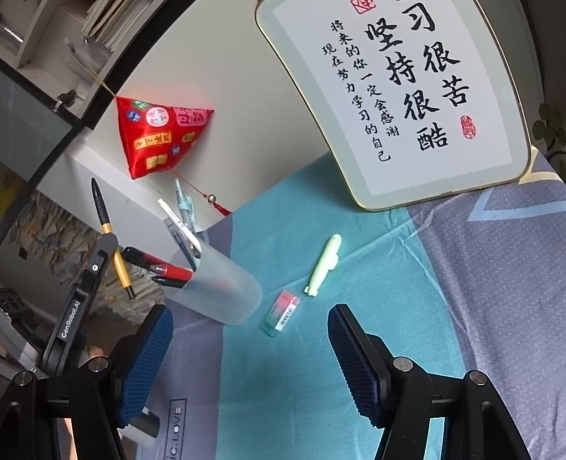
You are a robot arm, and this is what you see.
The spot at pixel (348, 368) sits 0.09 m from the camera.
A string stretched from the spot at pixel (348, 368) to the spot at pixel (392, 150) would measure 0.21 m.
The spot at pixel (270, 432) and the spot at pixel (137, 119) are 0.54 m apart.
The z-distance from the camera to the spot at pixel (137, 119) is 0.46 m.
